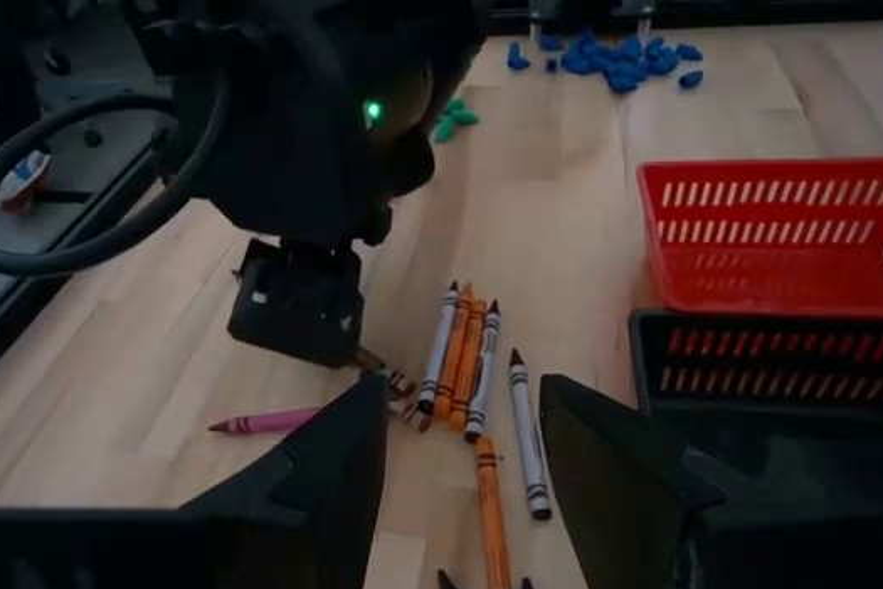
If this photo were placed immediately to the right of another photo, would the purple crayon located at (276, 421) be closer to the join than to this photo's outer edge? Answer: yes
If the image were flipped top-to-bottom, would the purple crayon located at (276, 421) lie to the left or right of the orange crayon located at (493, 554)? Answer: left
